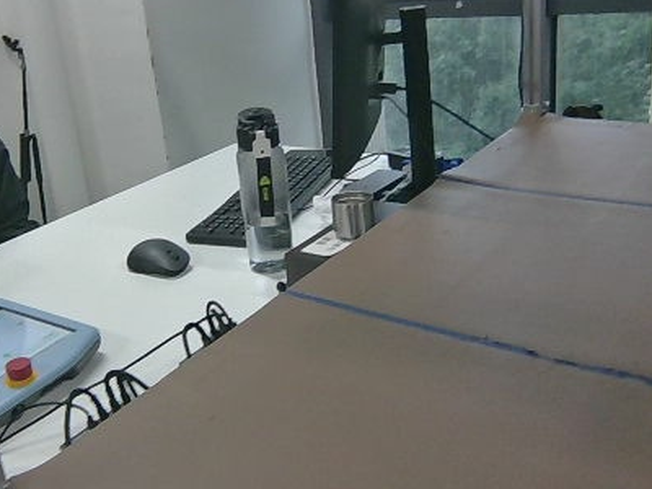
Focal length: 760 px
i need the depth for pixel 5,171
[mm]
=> 1599 millimetres
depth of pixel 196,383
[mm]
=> 669 millimetres
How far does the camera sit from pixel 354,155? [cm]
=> 113 centimetres
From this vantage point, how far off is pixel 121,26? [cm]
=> 236 centimetres
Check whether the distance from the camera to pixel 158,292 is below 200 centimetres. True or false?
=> true
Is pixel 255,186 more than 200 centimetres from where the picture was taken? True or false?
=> false
